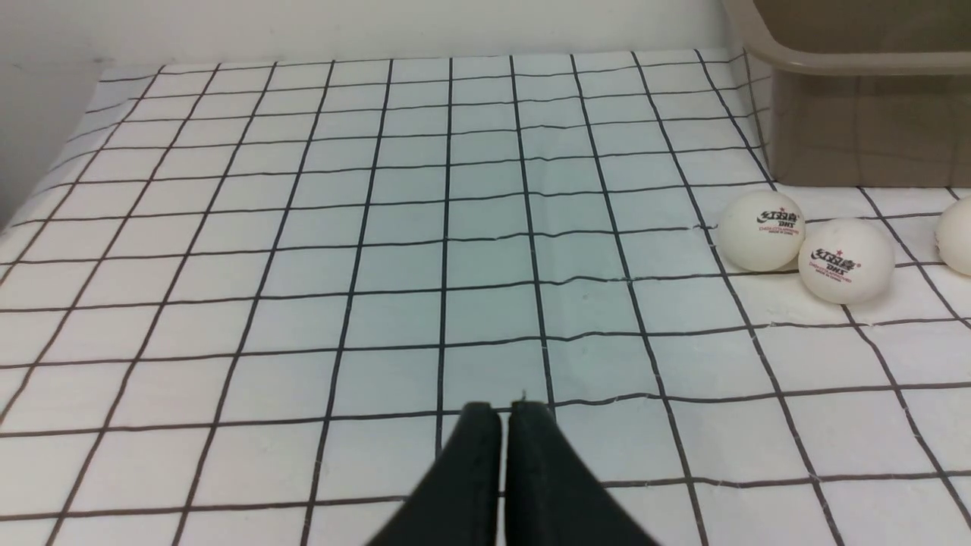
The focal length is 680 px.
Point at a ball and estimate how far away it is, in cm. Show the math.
Location: (763, 221)
Opposite edges: (718, 230), (804, 230)
Span in the image = 804 - 718 = 86 px
Actual span ~ 4.0 cm
Distance from the camera = focal length * actual span / span in the image = 680 * 4.0 / 86 = 31.6 cm
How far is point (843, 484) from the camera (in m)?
0.25
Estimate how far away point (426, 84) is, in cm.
51.4
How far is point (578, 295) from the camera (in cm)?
33.6
